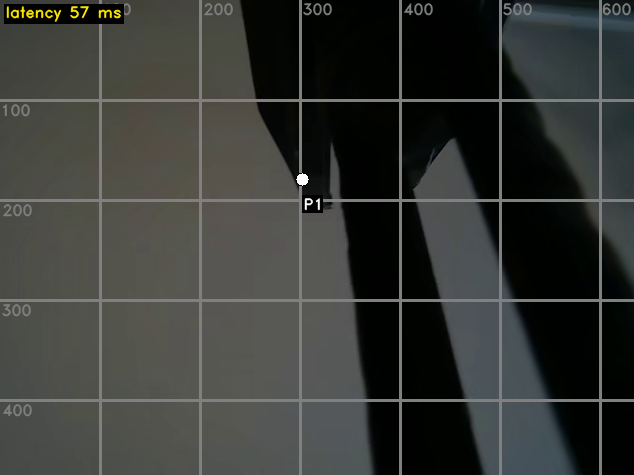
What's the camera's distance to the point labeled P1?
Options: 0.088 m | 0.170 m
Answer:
0.088 m
